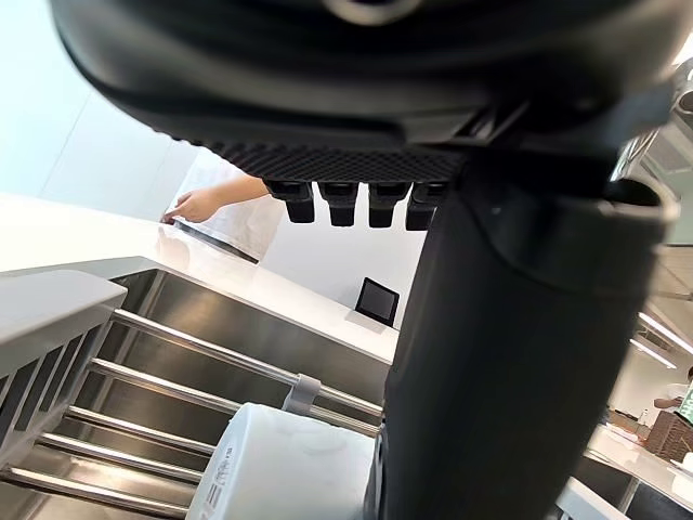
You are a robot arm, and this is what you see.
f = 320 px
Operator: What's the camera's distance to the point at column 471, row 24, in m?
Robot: 0.039 m
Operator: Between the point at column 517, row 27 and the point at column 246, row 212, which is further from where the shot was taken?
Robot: The point at column 246, row 212
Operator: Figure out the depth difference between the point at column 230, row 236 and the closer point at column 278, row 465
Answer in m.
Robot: 0.881 m
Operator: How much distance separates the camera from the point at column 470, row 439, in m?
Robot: 0.055 m
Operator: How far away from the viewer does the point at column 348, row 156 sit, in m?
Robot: 0.068 m
